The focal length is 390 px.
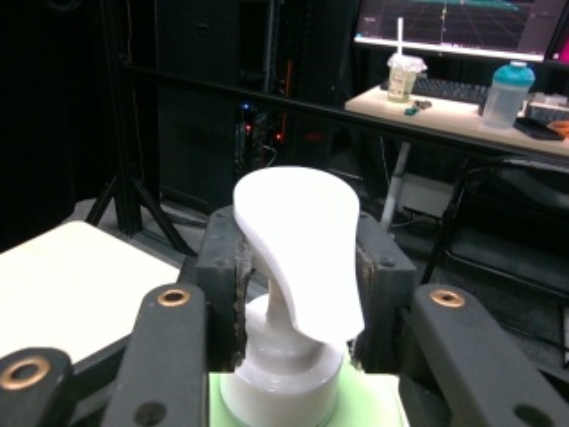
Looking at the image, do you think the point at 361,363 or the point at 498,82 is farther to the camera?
the point at 498,82

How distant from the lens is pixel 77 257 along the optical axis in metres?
0.607

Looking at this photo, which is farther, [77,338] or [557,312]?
[557,312]

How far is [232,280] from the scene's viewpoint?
0.076 m

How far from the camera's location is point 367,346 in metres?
0.083

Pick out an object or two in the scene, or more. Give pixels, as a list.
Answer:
- bottle [363, 401]

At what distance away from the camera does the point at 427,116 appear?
43.07 inches

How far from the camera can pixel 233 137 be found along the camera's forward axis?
64.63 inches

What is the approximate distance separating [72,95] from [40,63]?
18.3 centimetres

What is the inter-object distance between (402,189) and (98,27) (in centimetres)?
129.9

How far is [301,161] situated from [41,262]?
167.3cm

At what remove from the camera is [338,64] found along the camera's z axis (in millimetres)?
1755

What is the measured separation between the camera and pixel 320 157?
6.891ft

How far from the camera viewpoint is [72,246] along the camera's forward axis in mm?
630

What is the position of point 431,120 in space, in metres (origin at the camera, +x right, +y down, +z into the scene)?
(0.393, -0.252, 1.072)

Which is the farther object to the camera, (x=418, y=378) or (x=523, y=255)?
(x=523, y=255)

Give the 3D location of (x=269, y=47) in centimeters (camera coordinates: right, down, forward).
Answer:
(-7.7, -81.7, 189.3)

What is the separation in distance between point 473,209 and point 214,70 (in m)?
1.032
